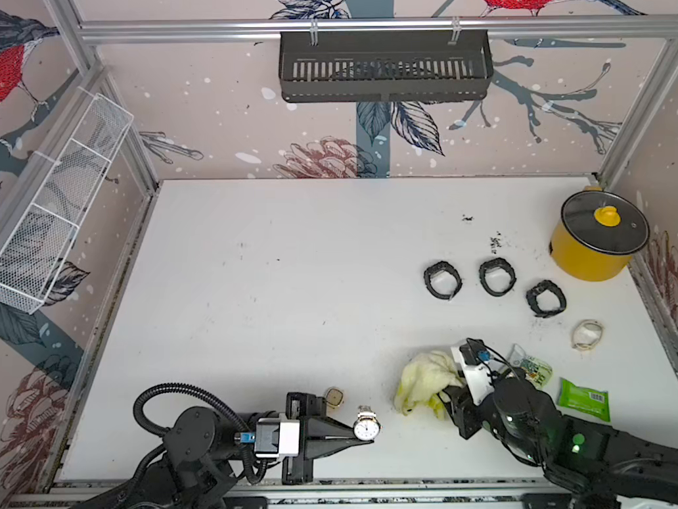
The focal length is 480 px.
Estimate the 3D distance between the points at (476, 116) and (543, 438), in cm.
75.4
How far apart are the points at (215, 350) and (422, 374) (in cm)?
43.1
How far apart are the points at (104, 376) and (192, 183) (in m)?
0.523
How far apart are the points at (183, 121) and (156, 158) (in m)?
0.153
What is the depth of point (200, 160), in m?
1.230
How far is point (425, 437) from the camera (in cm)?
84.1
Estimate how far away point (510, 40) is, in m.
1.003
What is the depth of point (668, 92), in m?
1.033
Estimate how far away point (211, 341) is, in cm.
96.5
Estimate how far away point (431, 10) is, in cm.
96.4
